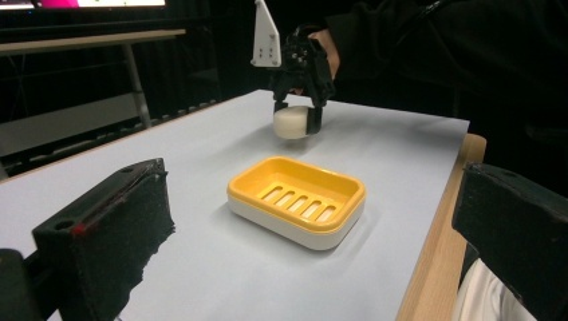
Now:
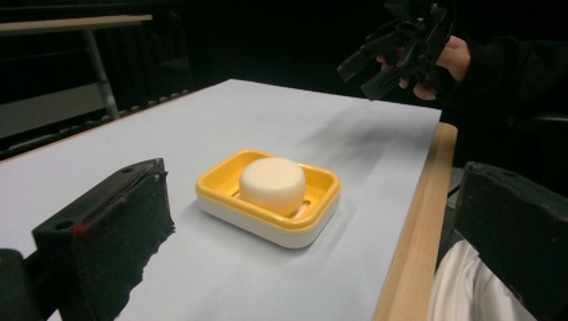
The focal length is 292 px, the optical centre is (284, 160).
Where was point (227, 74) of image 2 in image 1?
[255, 85]
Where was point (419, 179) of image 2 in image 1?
[445, 189]
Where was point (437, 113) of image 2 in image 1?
[465, 123]
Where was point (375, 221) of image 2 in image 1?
[400, 228]
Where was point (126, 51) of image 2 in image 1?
[160, 63]
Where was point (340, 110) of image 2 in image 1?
[366, 120]
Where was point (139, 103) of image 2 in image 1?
[170, 112]
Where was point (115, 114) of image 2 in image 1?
[148, 122]
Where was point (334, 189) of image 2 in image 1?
[359, 195]
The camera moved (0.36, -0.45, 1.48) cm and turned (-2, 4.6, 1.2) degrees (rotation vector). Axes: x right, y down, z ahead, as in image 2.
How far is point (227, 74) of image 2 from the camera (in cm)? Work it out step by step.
Same point in image 1: (255, 85)
Lens distortion: small
With the camera's turn undone = (255, 85) rotated by (2, -4.6, -1.2) degrees = (229, 74)
Disparity in x = 229 - 227 = 2 px, too small to triangulate
Depth by eye ≈ 132.8 cm
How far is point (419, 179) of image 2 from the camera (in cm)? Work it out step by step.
Same point in image 1: (445, 189)
Lens distortion: small
With the camera's turn undone = (445, 189) rotated by (2, -4.6, -1.2) degrees = (416, 175)
Disparity in y = 175 - 179 = -4 px, too small to triangulate
Depth by eye ≈ 36.4 cm
